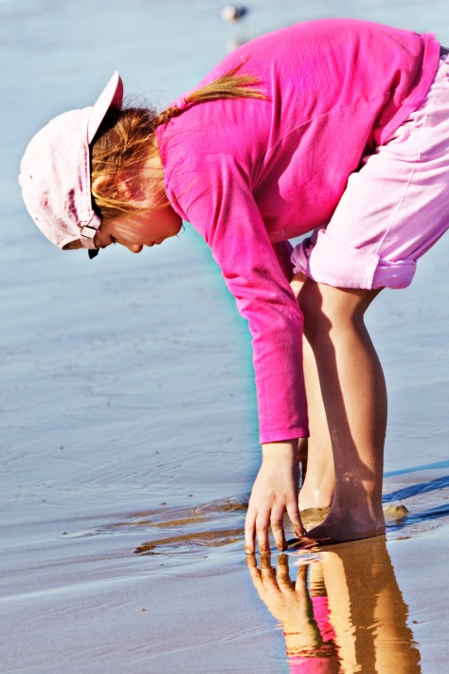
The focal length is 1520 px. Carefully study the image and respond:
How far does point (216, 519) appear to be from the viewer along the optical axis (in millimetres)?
3576

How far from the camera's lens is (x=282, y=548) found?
3.02m

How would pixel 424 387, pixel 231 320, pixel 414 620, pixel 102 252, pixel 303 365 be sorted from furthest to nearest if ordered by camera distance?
pixel 102 252, pixel 231 320, pixel 424 387, pixel 303 365, pixel 414 620

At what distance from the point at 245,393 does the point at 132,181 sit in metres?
1.81

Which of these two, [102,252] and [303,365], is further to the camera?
[102,252]

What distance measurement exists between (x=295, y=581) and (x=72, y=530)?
0.77 meters

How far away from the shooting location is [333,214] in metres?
3.16

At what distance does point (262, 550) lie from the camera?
3.10 m

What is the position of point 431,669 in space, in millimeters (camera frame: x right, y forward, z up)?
(339, 2463, -545)

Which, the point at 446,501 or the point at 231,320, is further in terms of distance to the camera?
the point at 231,320

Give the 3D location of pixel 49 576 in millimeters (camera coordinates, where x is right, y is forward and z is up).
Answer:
(-376, 3280, -516)

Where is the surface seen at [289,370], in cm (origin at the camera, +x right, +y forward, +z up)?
(12, 283, -6)

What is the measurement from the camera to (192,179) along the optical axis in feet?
9.14

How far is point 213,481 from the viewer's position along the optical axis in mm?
3872

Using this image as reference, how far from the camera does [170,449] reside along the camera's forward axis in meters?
4.17

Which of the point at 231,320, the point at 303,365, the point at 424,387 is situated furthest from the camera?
the point at 231,320

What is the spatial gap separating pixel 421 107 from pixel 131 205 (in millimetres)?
631

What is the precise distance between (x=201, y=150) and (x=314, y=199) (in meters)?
0.37

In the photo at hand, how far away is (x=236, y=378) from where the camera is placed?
4.83m

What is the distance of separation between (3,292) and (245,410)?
2151mm

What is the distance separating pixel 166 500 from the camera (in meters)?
3.76

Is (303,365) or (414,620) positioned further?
(303,365)

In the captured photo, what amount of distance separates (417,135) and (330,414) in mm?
615
